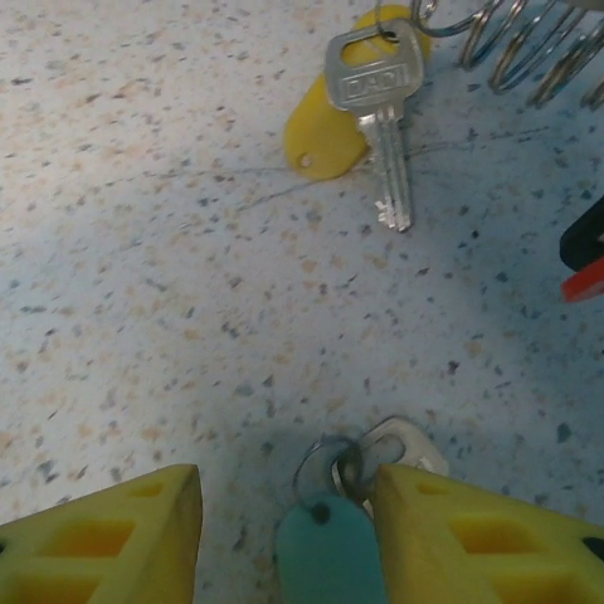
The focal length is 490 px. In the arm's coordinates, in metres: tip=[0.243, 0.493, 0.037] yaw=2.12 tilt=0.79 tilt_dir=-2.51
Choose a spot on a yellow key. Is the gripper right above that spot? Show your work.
Yellow key: at (376, 76)
Spot straight below the gripper: (295, 487)
Error right in the picture ~ 0.023 m
Error up in the picture ~ 0.091 m
Picture right, in the arm's axes = (cos(yaw), sin(yaw)) = (cos(2.12), sin(2.12)) = (-0.522, 0.853)
Picture up, in the arm's axes = (-sin(yaw), cos(yaw)) = (-0.853, -0.522)
Move = error right * picture right + error up * picture up = 0.023 * (-0.522, 0.853) + 0.091 * (-0.853, -0.522) = (-0.090, -0.028) m
Target = tip + move = (0.243, 0.493) + (-0.090, -0.028) = (0.153, 0.465) m
Distance to move = sqrt((-0.090)**2 + (-0.028)**2) = 0.094 m
Lined up (within 0.02 m)? 0.094 >= 0.02, so no
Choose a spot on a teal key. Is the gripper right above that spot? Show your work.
Teal key: at (329, 560)
Spot straight below the gripper: (295, 487)
Error right in the picture ~ 0.006 m
Error up in the picture ~ -0.014 m
Picture right, in the arm's axes = (cos(yaw), sin(yaw)) = (cos(2.12), sin(2.12)) = (-0.522, 0.853)
Picture up, in the arm's axes = (-sin(yaw), cos(yaw)) = (-0.853, -0.522)
Move = error right * picture right + error up * picture up = 0.006 * (-0.522, 0.853) + (-0.014) * (-0.853, -0.522) = (0.009, 0.012) m
Target = tip + move = (0.243, 0.493) + (0.009, 0.012) = (0.252, 0.505) m
Distance to move = sqrt(0.009**2 + 0.012**2) = 0.015 m
Lined up (within 0.02 m)? 0.015 < 0.02, so yes
